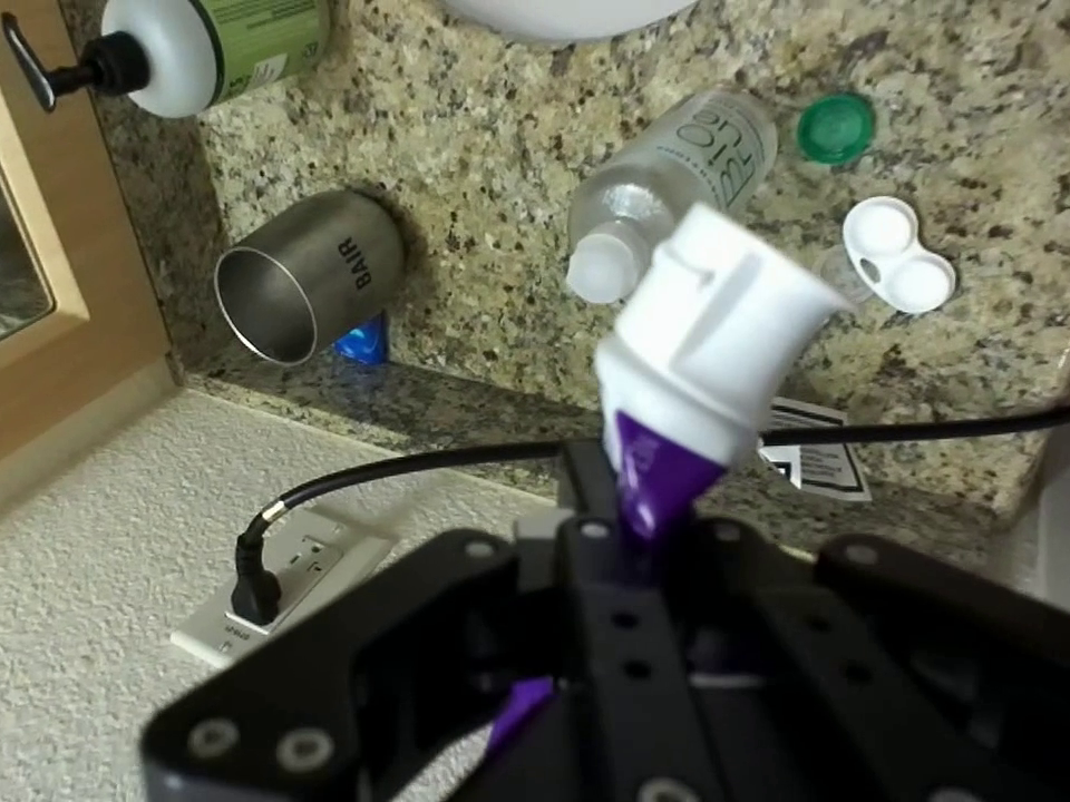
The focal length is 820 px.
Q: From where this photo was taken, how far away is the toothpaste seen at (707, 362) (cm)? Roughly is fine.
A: 12 cm.
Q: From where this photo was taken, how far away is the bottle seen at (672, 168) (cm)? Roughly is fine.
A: 32 cm.
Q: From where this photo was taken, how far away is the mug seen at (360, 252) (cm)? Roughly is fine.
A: 50 cm.
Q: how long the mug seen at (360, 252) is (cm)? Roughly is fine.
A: 12 cm.
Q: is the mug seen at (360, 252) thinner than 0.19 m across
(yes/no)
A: Yes.
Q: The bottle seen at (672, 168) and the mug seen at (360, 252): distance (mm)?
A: 233 mm.
